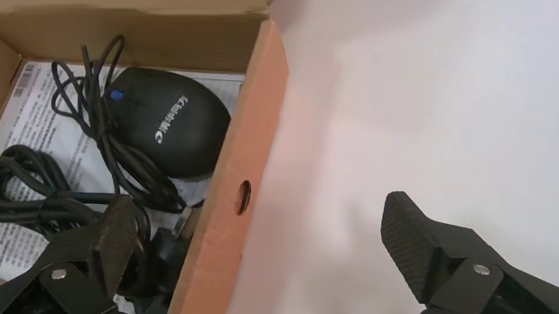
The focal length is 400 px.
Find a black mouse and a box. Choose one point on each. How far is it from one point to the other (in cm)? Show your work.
Black mouse: pixel (169, 113), depth ≈ 22.0 cm
Box: pixel (185, 7), depth ≈ 20.9 cm
Offset across the image ≈ 5.5 cm
Depth offset = 22.0 − 20.9 = 1.1 cm
Straight-line distance = √(offset across the image² + depth offset²) = √(5.5² + 1.1²) = 5.6 cm
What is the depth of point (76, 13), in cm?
24.2
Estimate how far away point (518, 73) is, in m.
0.197
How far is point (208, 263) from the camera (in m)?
0.177
